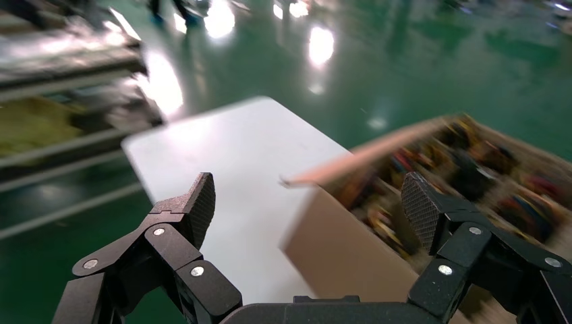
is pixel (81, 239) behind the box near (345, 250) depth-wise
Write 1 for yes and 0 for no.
1
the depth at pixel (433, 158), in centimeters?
53.4 centimeters
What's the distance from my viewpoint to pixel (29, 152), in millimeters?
1158 millimeters
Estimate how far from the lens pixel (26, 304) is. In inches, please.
47.2 inches
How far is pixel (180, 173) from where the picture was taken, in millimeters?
845 millimeters
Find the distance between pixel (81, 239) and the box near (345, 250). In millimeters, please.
1523 millimeters
